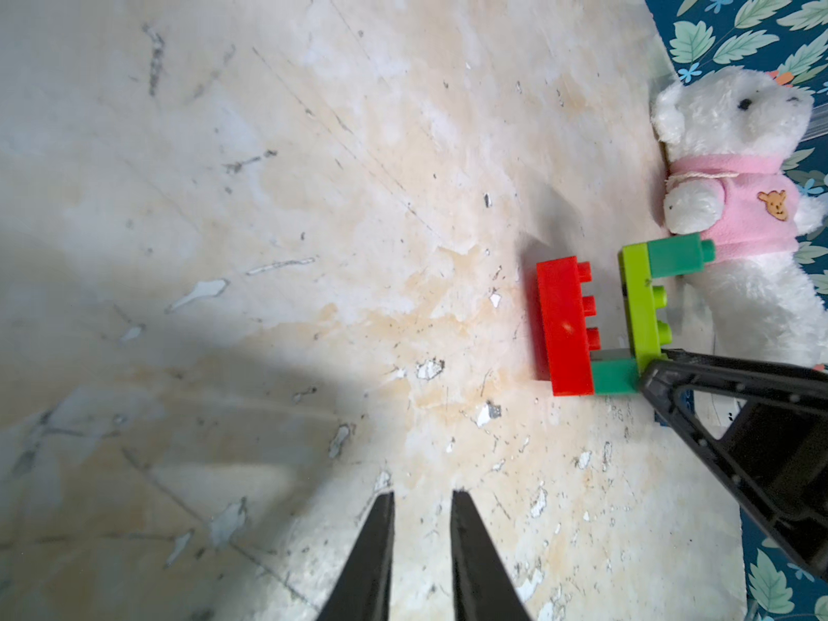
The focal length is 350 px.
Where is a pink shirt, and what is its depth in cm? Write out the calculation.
Location: (753, 229)
Edge pixels: (729, 155), (743, 257)
Size in pixels = √((743 − 729)² + (257 − 155)²) = 103 px
Real size ≈ 10.0 cm
Depth = focal length × real size / size in pixels = 350 × 10.0 / 103 = 34.0 cm
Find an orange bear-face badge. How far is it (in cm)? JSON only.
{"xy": [774, 199], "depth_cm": 35.2}
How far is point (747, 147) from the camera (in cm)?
34.8
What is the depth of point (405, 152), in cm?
14.1
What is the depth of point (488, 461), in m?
0.157
